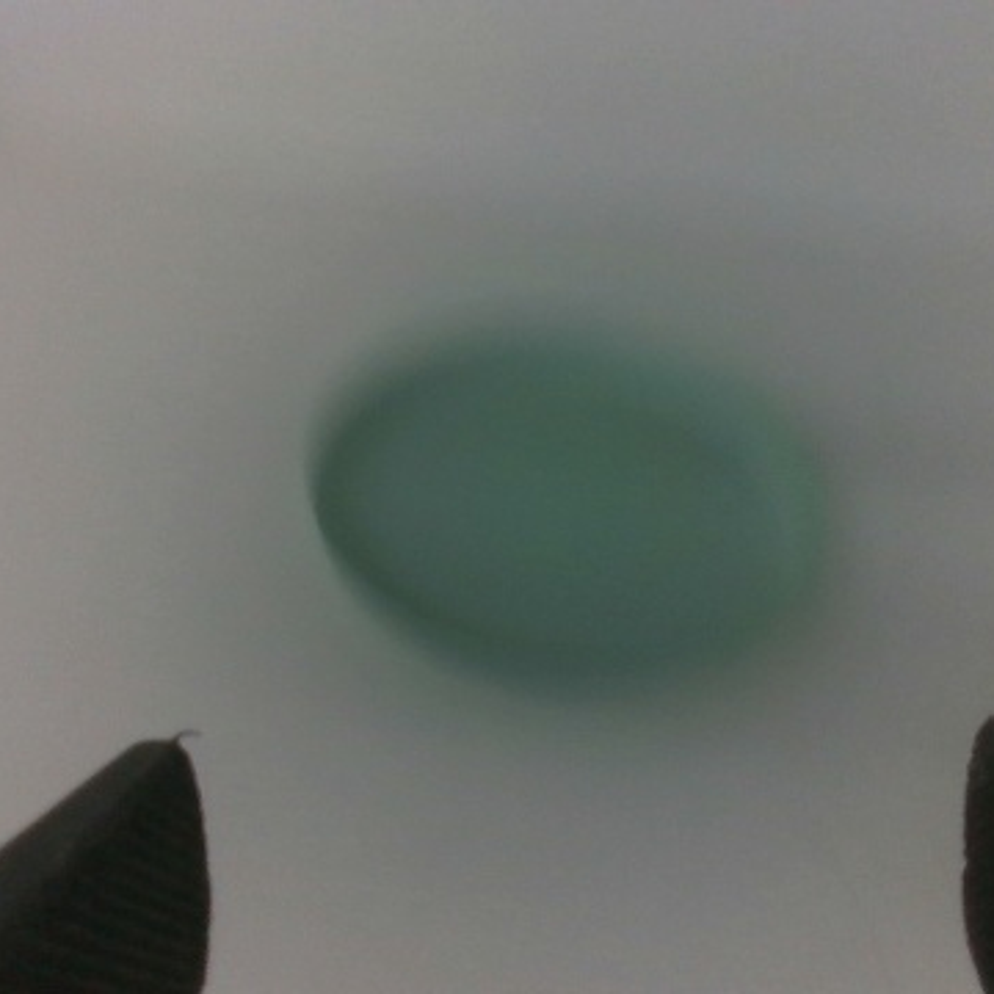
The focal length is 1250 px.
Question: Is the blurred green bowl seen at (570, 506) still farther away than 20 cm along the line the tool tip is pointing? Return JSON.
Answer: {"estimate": true}

